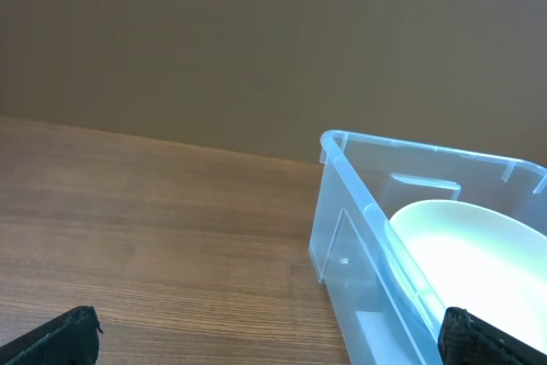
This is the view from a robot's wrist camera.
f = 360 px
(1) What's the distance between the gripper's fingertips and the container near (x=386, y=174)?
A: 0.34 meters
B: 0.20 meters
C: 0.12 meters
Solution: A
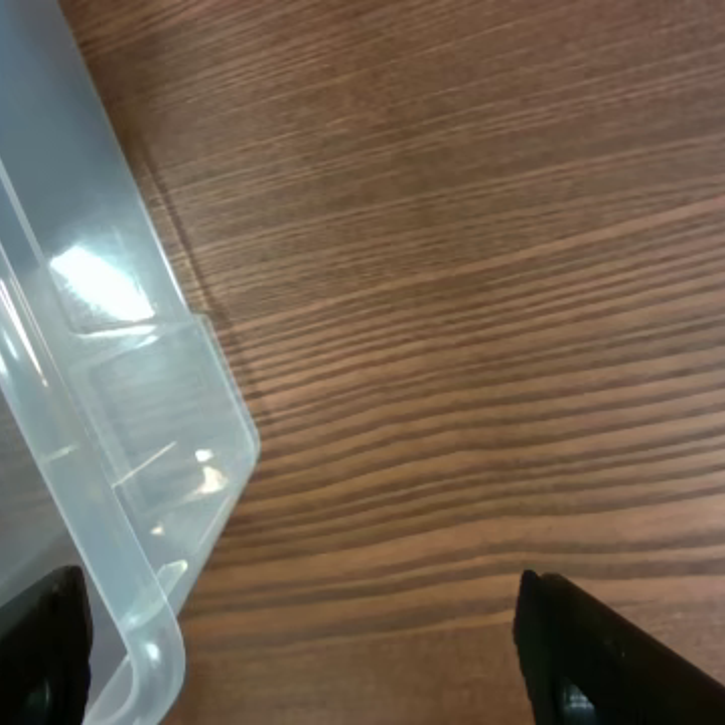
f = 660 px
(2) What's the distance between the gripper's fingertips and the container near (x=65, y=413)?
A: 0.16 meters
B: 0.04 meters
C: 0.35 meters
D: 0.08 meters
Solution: D
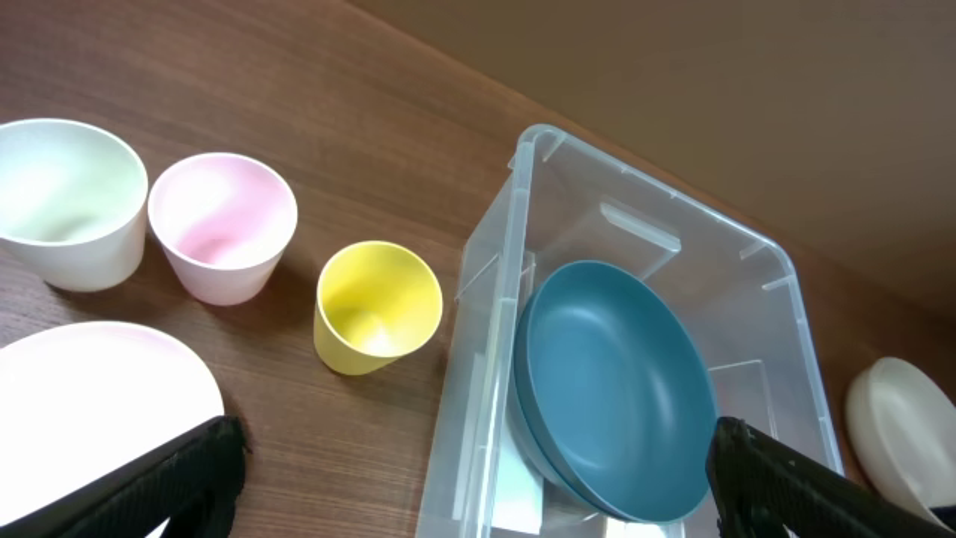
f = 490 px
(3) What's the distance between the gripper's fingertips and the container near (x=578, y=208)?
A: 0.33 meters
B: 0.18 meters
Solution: A
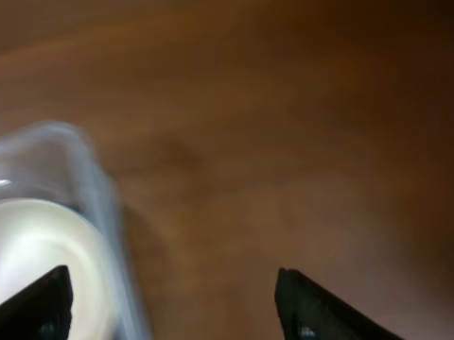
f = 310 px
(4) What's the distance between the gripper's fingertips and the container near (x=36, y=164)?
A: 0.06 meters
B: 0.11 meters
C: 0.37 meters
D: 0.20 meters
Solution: C
